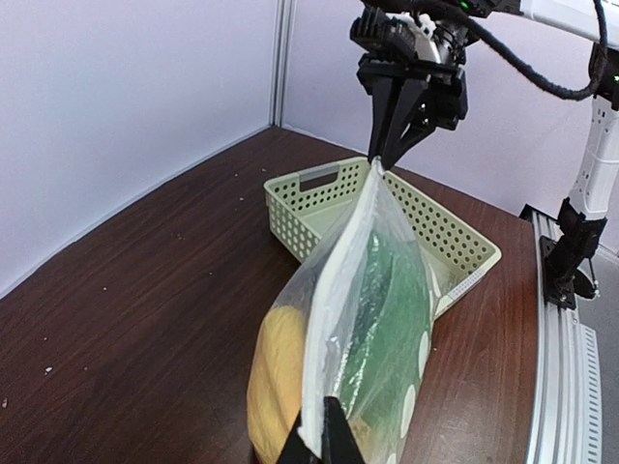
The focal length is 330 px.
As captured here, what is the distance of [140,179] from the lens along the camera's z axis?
0.551 m

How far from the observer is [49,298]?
347 millimetres

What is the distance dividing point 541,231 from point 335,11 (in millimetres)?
700

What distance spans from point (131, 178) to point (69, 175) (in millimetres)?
133

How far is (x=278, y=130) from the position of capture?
81.1 centimetres

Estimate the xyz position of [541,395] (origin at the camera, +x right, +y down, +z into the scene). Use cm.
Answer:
(29.0, 20.0, 32.2)

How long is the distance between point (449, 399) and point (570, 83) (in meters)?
0.663

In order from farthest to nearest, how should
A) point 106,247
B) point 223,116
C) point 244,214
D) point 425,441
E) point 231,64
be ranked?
point 223,116 > point 231,64 > point 244,214 > point 106,247 > point 425,441

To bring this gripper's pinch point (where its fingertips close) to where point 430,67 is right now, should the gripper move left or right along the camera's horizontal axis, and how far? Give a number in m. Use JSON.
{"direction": "right", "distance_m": 0.096}

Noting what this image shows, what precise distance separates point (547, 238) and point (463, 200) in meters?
0.208

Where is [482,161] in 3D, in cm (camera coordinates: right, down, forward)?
(38.8, -18.9, 68.6)

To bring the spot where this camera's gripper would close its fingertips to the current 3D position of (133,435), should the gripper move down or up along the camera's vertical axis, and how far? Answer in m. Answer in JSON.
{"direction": "down", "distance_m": 0.140}

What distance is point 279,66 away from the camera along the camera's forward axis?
77.2 centimetres

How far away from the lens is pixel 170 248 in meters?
0.452

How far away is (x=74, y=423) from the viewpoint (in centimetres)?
24.0

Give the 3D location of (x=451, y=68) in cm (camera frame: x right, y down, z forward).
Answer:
(11.2, -14.6, 23.1)

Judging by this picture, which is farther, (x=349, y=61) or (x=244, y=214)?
(x=349, y=61)

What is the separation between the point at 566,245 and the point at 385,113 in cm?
44.4

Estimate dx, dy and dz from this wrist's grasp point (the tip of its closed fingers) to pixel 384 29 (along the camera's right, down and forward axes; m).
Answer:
(0.043, -0.195, 0.089)

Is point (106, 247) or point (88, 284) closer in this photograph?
point (88, 284)

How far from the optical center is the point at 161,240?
463 millimetres

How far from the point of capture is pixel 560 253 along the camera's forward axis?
474 mm

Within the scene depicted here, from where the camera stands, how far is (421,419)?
303 millimetres

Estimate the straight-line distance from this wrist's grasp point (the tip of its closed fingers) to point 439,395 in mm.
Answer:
296

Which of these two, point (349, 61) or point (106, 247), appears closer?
point (106, 247)

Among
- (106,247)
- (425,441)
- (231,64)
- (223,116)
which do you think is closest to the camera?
(425,441)

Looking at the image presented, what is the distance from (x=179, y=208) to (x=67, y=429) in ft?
1.286
